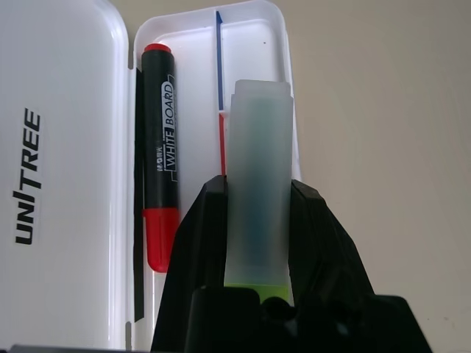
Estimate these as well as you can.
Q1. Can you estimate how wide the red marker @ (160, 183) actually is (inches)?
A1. Something like 0.6 inches.

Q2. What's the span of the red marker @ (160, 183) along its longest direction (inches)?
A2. Somewhere around 4.9 inches.

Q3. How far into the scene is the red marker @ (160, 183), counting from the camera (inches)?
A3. The red marker @ (160, 183) sits about 5.9 inches away.

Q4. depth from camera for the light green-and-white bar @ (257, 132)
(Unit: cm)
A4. It's roughly 10.9 centimeters from the lens.

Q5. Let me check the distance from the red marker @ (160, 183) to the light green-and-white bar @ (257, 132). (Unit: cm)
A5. Around 6.5 centimeters, point to point.

